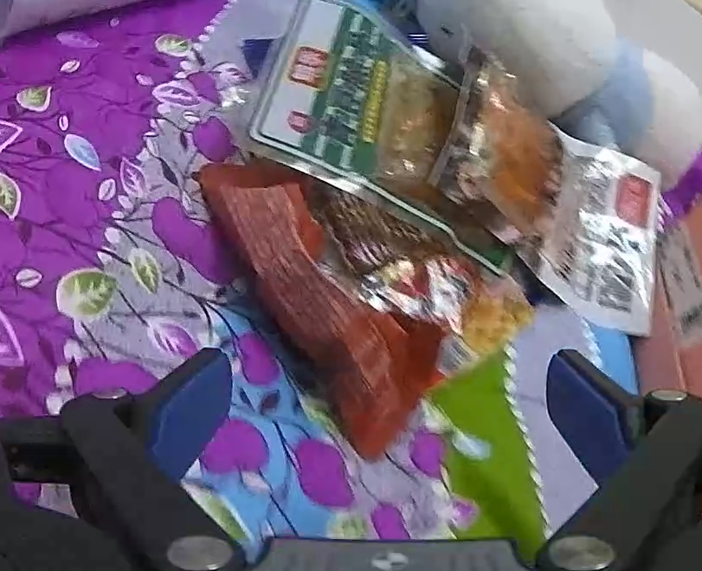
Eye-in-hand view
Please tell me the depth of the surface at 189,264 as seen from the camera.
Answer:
22.5 centimeters
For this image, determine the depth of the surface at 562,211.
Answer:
34.2 centimeters
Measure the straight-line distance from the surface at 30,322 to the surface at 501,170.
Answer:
22.5 centimeters
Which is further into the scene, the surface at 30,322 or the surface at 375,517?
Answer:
the surface at 375,517
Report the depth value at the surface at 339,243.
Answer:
27.0 centimeters
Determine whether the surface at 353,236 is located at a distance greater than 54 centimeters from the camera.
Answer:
nope
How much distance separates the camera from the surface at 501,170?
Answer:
30.7 centimeters
